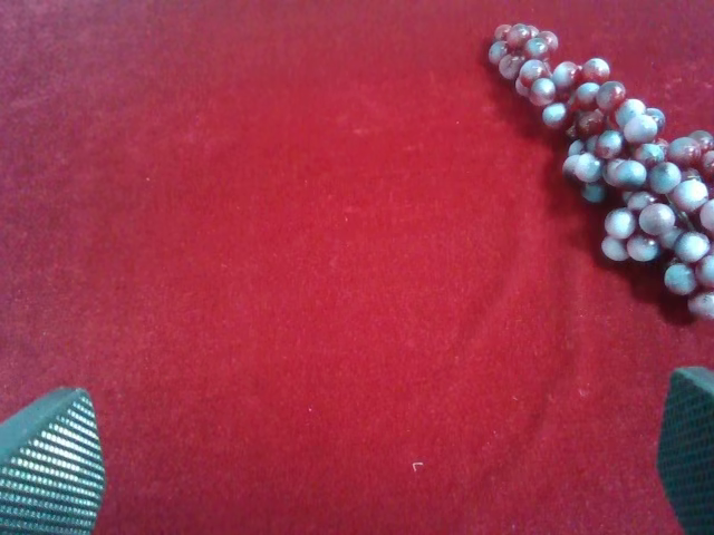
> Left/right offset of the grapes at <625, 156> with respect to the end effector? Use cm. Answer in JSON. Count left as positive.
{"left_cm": -16.3}
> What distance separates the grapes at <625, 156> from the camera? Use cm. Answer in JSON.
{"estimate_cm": 42.3}
